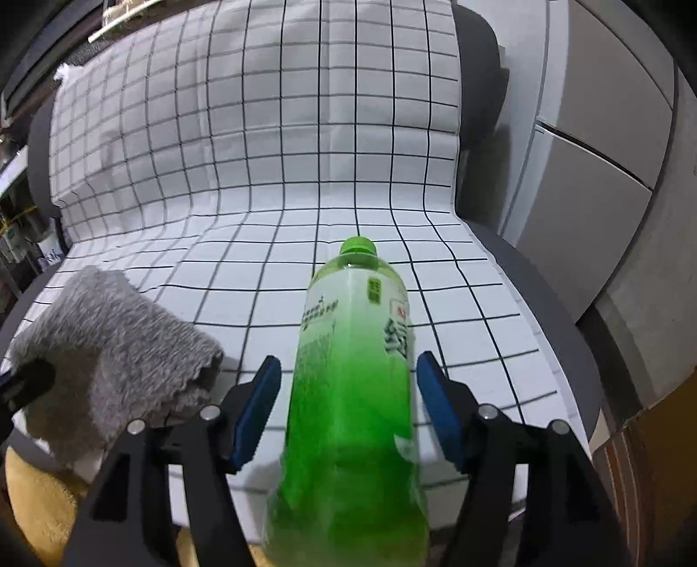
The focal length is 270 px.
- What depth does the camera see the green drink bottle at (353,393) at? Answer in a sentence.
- From the viewpoint of this photo, the green drink bottle at (353,393) is 0.090 m away.
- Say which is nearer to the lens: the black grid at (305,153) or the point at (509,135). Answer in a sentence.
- Measured from the camera, the closer of the black grid at (305,153) and the point at (509,135) is the black grid at (305,153).
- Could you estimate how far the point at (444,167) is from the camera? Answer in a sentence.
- Measured from the camera, the point at (444,167) is 0.310 m away.
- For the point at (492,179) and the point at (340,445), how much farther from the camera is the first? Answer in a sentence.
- The distance from the camera to the point at (492,179) minus the distance to the point at (340,445) comes out to 0.357 m.
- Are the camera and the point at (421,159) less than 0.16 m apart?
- No.
